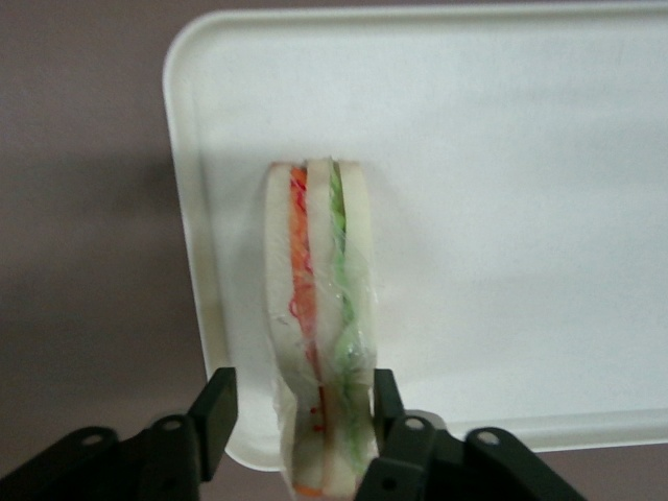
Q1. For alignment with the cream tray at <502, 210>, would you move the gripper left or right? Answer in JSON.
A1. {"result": "right"}

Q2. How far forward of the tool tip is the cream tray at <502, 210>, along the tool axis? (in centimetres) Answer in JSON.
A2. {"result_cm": 7.6}

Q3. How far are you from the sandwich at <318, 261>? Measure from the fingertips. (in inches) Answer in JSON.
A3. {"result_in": 2.0}

